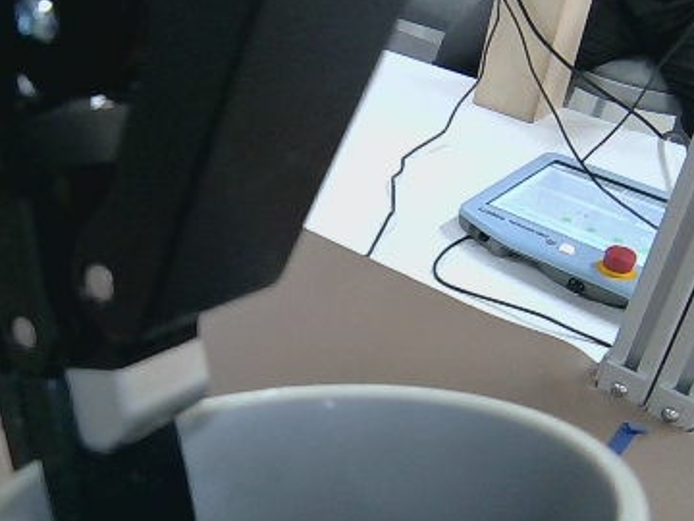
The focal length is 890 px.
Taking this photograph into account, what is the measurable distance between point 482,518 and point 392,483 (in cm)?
1.6

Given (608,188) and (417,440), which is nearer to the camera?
(417,440)

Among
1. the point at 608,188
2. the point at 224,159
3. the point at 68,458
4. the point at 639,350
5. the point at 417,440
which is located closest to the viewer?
the point at 224,159

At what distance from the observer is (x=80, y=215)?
0.116m

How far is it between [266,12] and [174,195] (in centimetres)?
2.5

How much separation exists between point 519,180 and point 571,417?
502mm

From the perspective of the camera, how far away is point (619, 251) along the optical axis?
2.880 ft

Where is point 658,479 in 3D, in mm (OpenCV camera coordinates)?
(180, 128, 533)

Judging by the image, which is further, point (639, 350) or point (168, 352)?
point (639, 350)

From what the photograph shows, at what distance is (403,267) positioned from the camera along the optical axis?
906mm

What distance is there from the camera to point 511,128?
48.87 inches

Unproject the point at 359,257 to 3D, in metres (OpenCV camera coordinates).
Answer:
(0.009, -0.002, 0.707)

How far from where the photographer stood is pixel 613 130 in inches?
48.05

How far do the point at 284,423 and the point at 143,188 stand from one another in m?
0.059

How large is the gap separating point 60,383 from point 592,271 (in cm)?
79.9

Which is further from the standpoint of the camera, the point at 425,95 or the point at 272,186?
the point at 425,95

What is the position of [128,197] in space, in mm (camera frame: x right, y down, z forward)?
(-27, -8, 108)

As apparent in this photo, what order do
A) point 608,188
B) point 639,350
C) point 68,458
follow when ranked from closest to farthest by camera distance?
1. point 68,458
2. point 639,350
3. point 608,188

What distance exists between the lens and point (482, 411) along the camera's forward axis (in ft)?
0.470

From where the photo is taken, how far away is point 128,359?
0.123m

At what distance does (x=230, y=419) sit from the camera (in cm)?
14.9

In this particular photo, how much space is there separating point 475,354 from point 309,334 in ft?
0.370

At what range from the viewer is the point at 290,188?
11.6 cm
